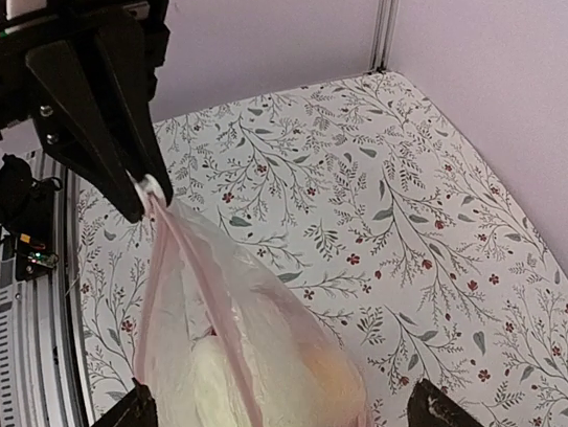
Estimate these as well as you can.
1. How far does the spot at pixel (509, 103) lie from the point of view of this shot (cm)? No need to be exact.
49 centimetres
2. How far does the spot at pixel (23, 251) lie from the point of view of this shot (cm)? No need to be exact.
45 centimetres
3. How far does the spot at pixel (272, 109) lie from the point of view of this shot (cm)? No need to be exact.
66 centimetres
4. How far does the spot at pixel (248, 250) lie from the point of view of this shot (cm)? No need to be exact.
48 centimetres
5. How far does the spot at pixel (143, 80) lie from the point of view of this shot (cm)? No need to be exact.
13 centimetres
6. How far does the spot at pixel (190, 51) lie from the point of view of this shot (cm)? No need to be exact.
61 centimetres
